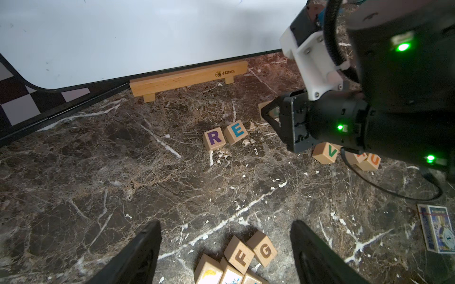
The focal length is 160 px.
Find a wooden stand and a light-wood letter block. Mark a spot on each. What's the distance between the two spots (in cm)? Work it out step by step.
Wooden stand: at (146, 86), depth ≈ 23.0 cm
Light-wood letter block: at (239, 255), depth ≈ 23.0 cm
Offset across the image ≈ 26.4 cm
Depth offset = 23.0 − 23.0 = 0.0 cm
Total distance = √(offset across the image² + depth offset²) = √(26.4² + 0.0²) = 26.4 cm
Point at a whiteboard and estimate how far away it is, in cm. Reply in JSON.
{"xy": [70, 42], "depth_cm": 18.0}
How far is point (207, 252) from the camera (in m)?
0.248
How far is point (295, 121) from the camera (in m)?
0.184
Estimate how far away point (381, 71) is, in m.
0.095
